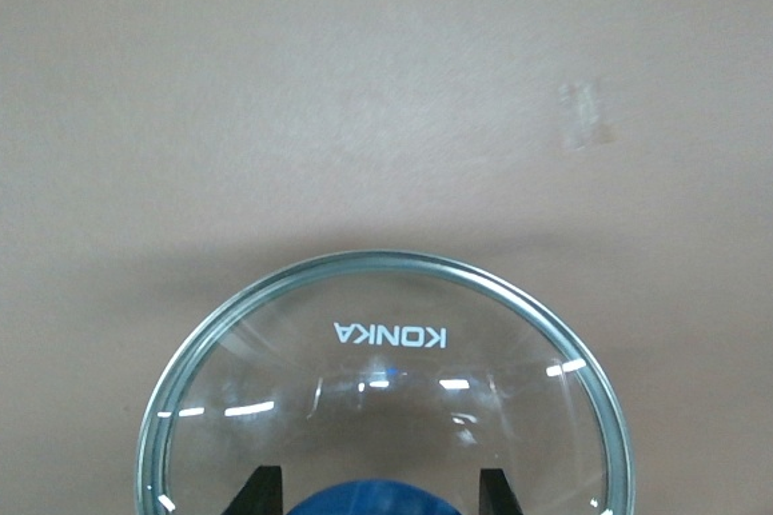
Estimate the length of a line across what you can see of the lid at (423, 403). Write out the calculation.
True size: about 16.9 cm
Edge pixels: (152, 395), (619, 410)
Size in pixels = sqrt((619 - 152)^2 + (410 - 395)^2) = 467 px
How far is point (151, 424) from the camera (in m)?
0.181
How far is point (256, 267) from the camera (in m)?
0.234
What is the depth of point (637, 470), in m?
0.273
